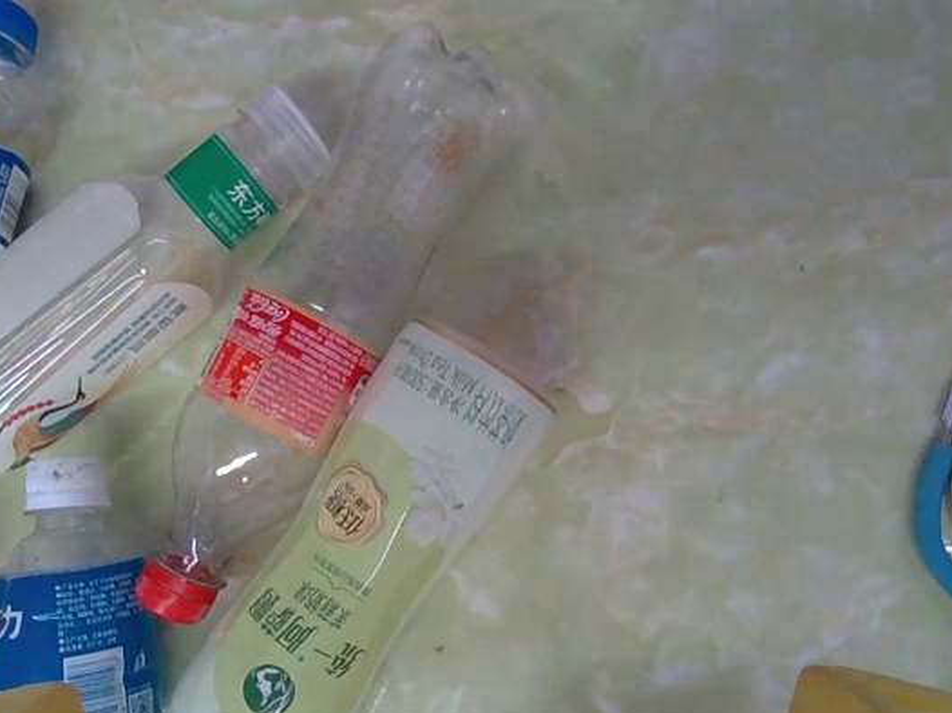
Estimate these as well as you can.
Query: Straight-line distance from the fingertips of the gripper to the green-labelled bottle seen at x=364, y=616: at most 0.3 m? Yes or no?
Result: yes
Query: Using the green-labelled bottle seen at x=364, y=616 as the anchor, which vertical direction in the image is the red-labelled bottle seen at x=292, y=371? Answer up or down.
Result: up
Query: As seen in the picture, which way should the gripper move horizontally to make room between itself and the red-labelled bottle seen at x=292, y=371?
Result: right
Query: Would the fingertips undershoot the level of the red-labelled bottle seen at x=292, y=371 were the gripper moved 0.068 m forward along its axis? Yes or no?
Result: yes
